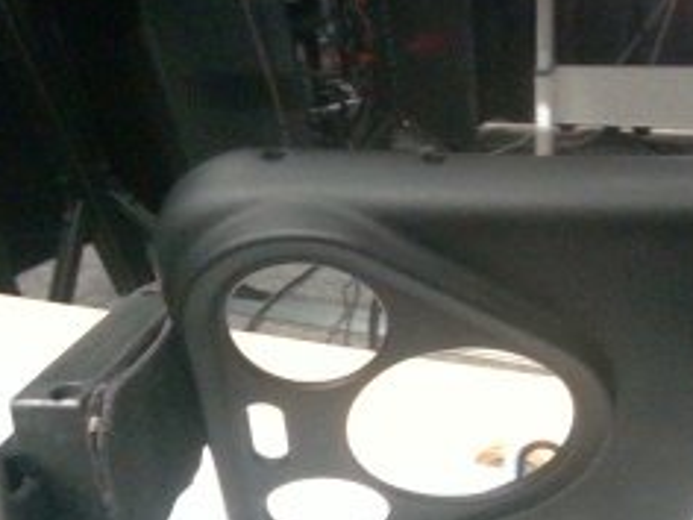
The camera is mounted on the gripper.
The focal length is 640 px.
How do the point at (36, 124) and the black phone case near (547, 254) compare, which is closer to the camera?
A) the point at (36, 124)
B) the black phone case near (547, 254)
B)
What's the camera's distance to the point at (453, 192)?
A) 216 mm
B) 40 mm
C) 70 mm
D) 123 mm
C)
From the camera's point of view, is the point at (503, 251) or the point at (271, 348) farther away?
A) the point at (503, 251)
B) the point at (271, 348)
B)
